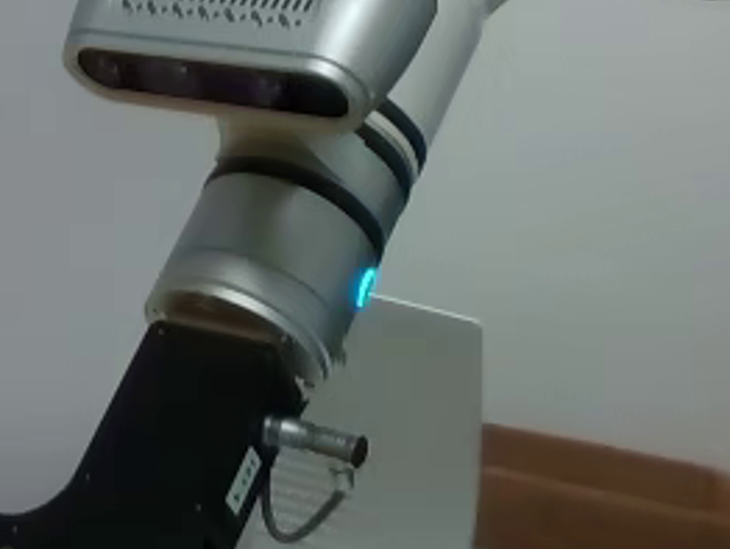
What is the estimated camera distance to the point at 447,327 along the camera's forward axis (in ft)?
5.73

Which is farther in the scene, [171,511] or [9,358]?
[9,358]

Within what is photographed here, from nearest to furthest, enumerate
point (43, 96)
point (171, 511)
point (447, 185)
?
point (171, 511) < point (43, 96) < point (447, 185)

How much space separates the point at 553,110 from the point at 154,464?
2.47 m

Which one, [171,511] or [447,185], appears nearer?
[171,511]

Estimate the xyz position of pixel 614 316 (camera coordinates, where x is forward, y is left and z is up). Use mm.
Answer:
(2964, -417, -71)

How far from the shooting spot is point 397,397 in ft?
5.84

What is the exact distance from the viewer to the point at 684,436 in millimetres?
3018

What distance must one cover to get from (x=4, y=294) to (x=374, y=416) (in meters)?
0.95

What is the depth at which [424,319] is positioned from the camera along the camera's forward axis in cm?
175.2

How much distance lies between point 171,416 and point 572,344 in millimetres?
2521

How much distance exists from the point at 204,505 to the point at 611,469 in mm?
2577

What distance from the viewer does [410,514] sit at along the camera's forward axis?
1.81 meters

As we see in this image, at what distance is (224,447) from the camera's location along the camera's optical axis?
471 millimetres

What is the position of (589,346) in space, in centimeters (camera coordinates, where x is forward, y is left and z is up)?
(296.8, -37.6, -12.3)

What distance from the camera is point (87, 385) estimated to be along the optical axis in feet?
2.91

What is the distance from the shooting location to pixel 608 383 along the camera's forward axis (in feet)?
9.79

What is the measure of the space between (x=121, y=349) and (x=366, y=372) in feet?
2.97

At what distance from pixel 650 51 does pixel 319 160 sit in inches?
96.11

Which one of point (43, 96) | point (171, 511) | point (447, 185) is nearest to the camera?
point (171, 511)

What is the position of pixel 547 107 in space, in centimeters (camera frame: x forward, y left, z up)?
(288.5, -29.9, 27.8)

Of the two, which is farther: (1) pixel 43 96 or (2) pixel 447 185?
(2) pixel 447 185

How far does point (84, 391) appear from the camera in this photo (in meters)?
0.89
